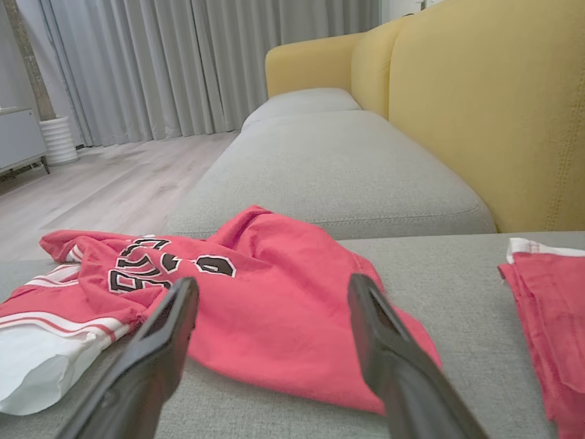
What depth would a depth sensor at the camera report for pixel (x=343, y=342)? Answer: 0.21 m
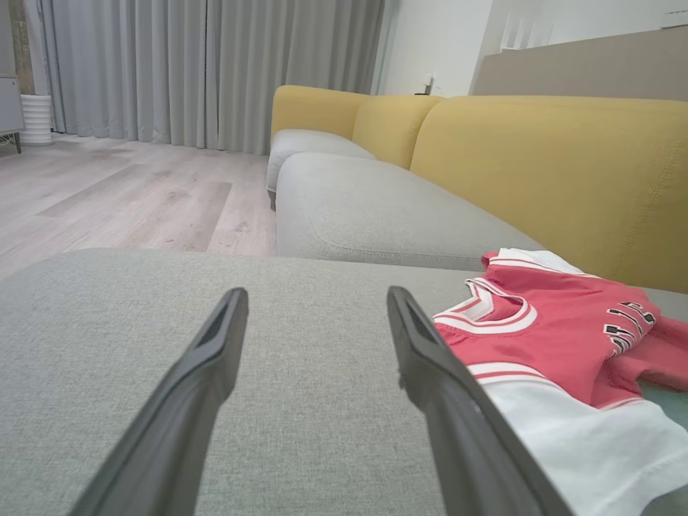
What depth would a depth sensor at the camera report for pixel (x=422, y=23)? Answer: 2.41 m
